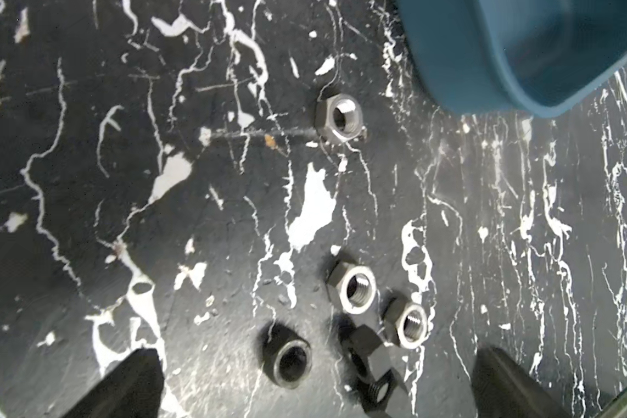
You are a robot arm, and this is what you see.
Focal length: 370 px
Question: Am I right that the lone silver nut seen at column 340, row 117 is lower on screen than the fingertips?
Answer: no

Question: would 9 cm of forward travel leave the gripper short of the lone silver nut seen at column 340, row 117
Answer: yes

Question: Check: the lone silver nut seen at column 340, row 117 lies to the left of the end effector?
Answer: no

